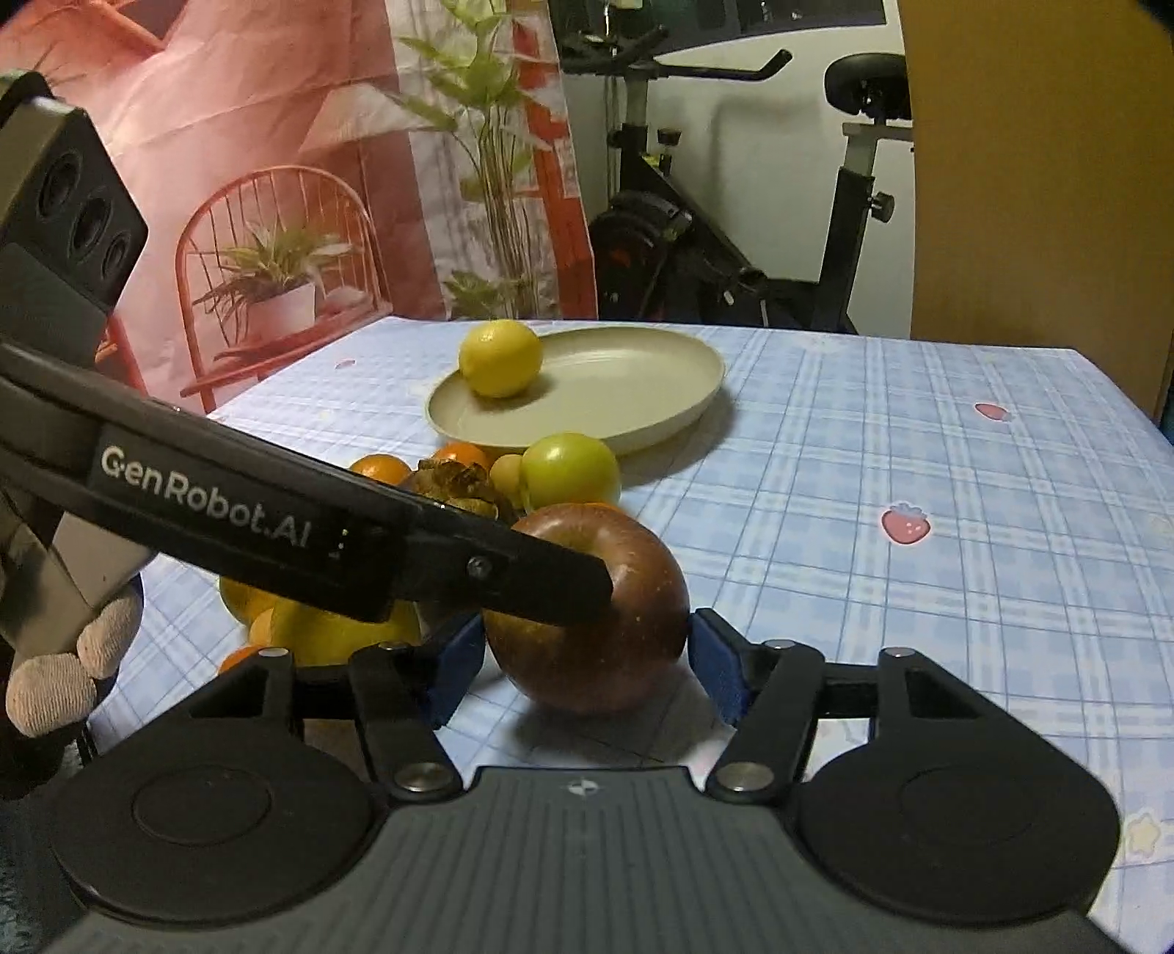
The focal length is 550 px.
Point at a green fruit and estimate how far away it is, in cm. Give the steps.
Pixel: (564, 468)
Endpoints: (521, 474), (619, 465)
Apparent size = √((619 - 521)² + (474 - 465)²) = 98 px
Physical size ≈ 4.2 cm
Depth = focal length · physical size / apparent size = 550 · 4.2 / 98 = 23.6 cm
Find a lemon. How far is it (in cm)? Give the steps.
Pixel: (499, 359)
Endpoints: (458, 358), (541, 358)
Apparent size = 541 - 458 = 83 px
Physical size ≈ 5.7 cm
Depth = focal length · physical size / apparent size = 550 · 5.7 / 83 = 37.8 cm
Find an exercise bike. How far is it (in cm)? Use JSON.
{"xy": [666, 263], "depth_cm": 116.8}
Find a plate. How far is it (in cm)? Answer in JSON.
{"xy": [625, 385], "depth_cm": 37.0}
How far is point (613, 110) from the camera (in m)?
1.396
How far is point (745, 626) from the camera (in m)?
0.191
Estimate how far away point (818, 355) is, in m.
0.396
